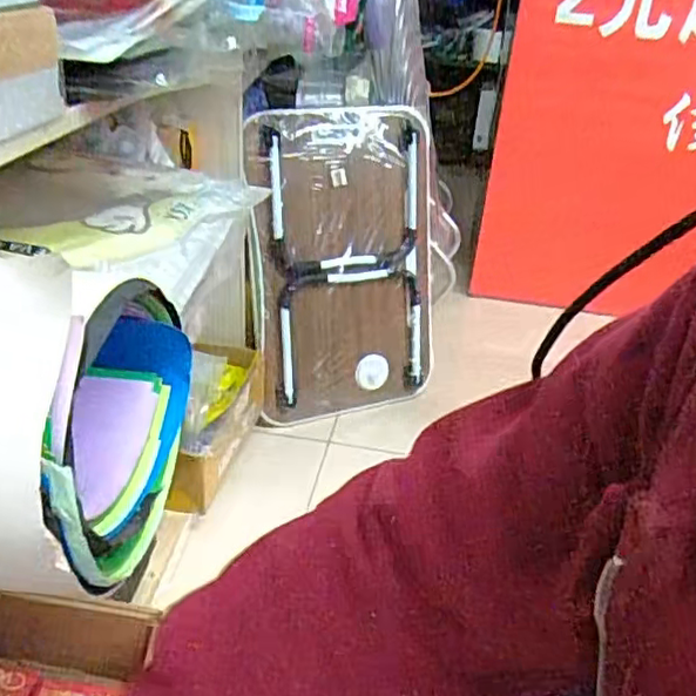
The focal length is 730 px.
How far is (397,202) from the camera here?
1478 millimetres

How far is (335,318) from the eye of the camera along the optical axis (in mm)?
1491

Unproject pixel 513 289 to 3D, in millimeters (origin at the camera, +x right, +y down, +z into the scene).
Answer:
(496, -176, 2178)

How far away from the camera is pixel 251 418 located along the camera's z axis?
1.45 m

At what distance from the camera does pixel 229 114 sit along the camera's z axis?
1144 mm

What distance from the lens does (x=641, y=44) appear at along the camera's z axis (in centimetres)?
166.0

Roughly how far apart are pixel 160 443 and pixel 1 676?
32.5 cm

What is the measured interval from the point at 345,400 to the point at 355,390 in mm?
31

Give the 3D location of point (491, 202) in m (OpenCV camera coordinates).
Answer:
(0.393, -0.400, 1.997)

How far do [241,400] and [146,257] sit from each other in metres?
0.60

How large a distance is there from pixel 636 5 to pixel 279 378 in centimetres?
115.6

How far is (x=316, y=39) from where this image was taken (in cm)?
116.1

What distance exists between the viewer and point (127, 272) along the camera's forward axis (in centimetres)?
61.8

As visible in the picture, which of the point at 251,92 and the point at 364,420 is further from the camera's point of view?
the point at 364,420

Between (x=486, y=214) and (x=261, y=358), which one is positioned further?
(x=486, y=214)

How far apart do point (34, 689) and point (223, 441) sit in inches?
21.30

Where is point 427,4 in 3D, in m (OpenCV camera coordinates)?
(0.264, -1.138, 2.404)

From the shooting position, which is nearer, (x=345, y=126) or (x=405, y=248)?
(x=345, y=126)

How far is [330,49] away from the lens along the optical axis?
1213 mm

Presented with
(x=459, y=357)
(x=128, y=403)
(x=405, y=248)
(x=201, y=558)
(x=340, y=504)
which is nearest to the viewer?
(x=340, y=504)

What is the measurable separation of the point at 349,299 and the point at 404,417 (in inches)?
12.05

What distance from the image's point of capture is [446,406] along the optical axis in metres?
1.73

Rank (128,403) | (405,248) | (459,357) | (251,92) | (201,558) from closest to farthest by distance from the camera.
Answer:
(128,403) → (201,558) → (251,92) → (405,248) → (459,357)
